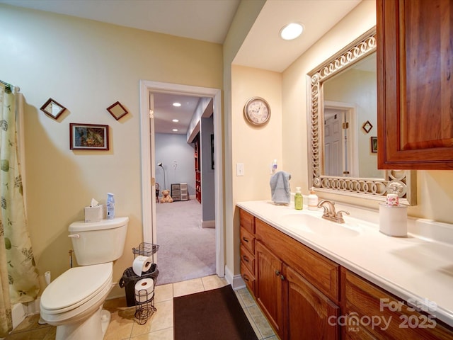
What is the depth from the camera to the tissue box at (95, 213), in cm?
151.1
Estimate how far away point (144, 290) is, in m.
1.448
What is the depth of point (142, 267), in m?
1.540
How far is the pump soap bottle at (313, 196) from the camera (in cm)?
137.0
